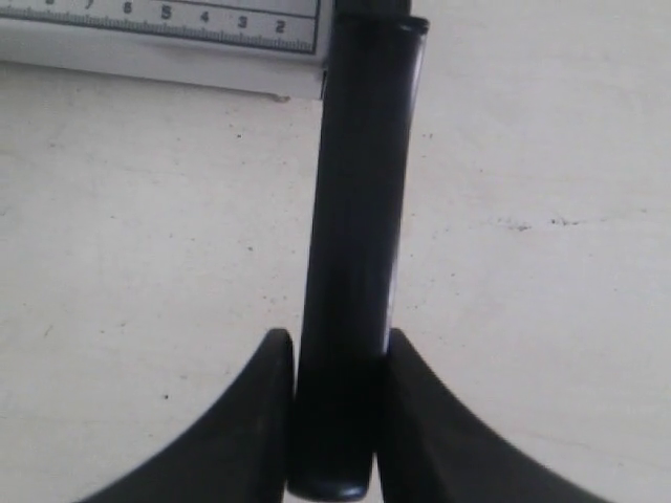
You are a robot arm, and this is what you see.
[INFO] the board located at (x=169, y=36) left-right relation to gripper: left
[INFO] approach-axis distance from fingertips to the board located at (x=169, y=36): 5 cm
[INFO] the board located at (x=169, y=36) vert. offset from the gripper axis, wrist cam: 7 cm up
